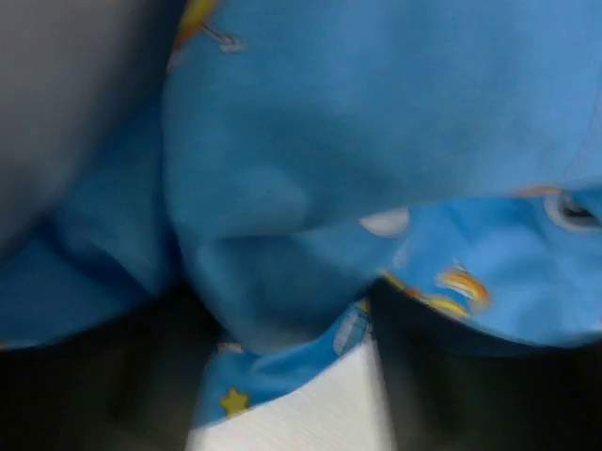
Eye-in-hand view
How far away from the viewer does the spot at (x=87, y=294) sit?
10.8 cm.

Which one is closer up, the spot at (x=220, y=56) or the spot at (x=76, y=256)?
The spot at (x=220, y=56).

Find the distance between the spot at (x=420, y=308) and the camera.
9.5 cm.

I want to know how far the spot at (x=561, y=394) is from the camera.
3.6 cm.

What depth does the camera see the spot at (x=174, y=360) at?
9.0 cm.

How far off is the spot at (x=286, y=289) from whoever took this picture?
10.4 cm.

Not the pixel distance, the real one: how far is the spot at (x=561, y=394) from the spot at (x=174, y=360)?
8.0 cm.

